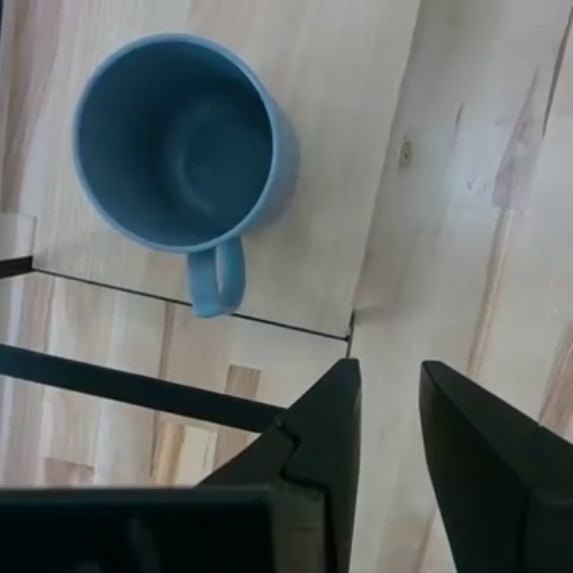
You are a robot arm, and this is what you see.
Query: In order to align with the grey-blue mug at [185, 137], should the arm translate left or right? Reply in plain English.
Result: With respect to the fingers, the grey-blue mug at [185, 137] is located on the left.
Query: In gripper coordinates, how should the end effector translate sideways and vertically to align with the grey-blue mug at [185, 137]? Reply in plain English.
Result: Aligning the claw with the grey-blue mug at [185, 137] in the end effector's frame takes 0.101 m to the left and 0.038 m up.
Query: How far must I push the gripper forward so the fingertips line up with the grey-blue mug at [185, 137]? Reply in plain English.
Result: For the fingertips to be even with the grey-blue mug at [185, 137], the arm must advance 0.209 m.
